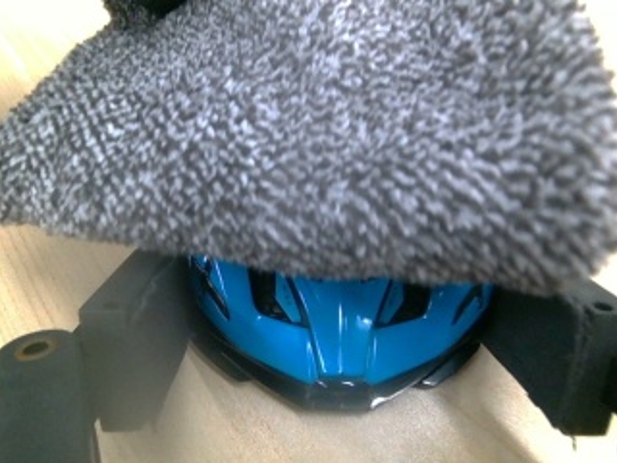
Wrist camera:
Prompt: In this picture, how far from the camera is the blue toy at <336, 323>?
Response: ~71 mm.

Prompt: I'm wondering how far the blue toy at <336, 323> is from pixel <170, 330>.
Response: ~31 mm.

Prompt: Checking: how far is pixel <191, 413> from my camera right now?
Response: ~94 mm.

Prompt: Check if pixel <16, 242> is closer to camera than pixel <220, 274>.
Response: No.

